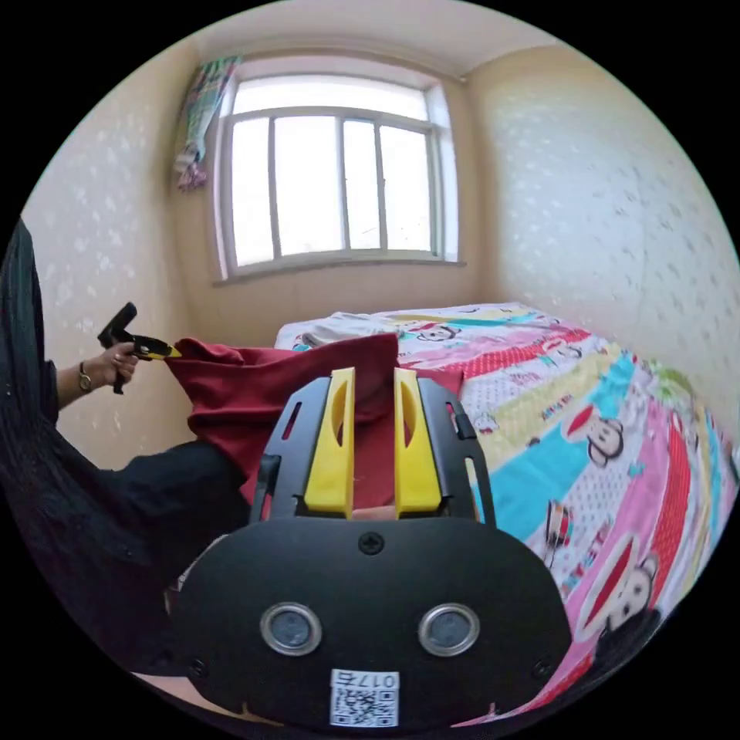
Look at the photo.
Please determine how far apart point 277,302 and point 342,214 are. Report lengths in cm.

84 centimetres

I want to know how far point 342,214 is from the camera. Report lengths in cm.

141 centimetres

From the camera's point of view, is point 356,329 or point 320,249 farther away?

point 320,249

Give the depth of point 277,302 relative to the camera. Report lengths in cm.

140 centimetres

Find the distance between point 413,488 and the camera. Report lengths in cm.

6 centimetres

